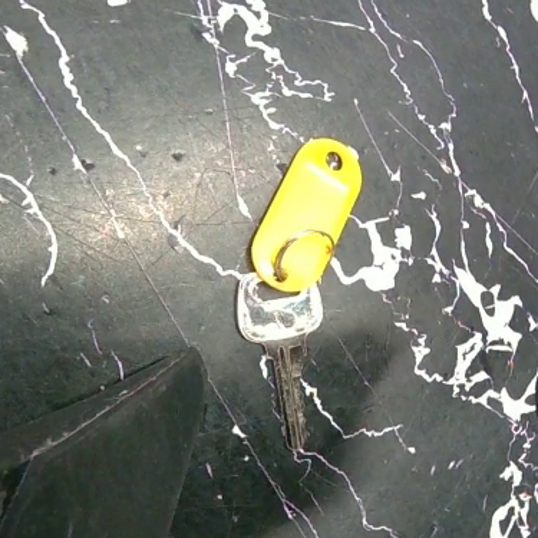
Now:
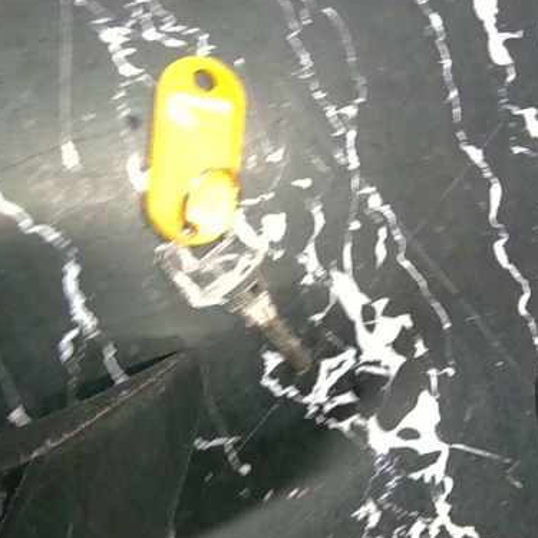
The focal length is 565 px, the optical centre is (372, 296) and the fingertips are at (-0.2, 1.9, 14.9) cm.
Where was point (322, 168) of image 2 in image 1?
[434, 179]
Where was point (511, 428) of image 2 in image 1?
out of view
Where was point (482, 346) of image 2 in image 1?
out of view
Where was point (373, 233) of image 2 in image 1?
[482, 228]
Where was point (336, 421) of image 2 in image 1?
[476, 397]
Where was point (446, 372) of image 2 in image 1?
out of view
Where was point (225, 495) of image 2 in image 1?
[401, 473]
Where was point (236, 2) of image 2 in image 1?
[345, 50]
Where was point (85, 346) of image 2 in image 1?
[280, 364]
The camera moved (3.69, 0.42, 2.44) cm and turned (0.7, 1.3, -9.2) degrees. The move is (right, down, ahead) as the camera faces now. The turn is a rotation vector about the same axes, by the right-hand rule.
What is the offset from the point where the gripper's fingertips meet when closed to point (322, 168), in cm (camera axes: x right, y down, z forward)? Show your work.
Same point in image 1: (434, 179)
Lens distortion: small
Corrected for the turn = (434, 179) rotated by (-0.7, -1.3, 9.2) degrees = (438, 197)
Shift in x = 438 − 322 = 116 px
Pixels from centre = 438 − 372 = 66 px
Depth = (focal length × move right − pixels from centre × move ahead) ÷ shift = (565 × 3.69 − 66 × 2.44) ÷ 116 = (2084.85 − 161.04) ÷ 116 = 1923.81 ÷ 116 = 16.6 cm
Right of the camera = (x − centre x) × depth ÷ focal length = (322 − 372) × 16.6 ÷ 565 = -1.5 cm
Down from the camera = (y − centre y) × depth ÷ focal length = (168 − 296) × 16.6 ÷ 565 = -3.8 cm
From the fingertips = (right, down, depth) − fingertips = (-1.5, -3.8, 16.6) − (-0.2, 1.9, 14.9) = (-1.3, -5.7, 1.7) cm
Between the fingers? no
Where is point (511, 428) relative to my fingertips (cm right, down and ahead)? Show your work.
Same point in image 1: out of view, so can't triangulate
Depth ≈ 21.1 cm
Right of the camera = (x − centre x) × depth ÷ focal length = (511 − 372) × 21.1 ÷ 565 = 5.2 cm
Down from the camera = (y − centre y) × depth ÷ focal length = (428 − 296) × 21.1 ÷ 565 = 4.9 cm
From the fingertips = (right, down, depth) − fingertips = (5.2, 4.9, 21.1) − (-0.2, 1.9, 14.9) = (5.4, 3.0, 6.2) cm
Between the fingers? no
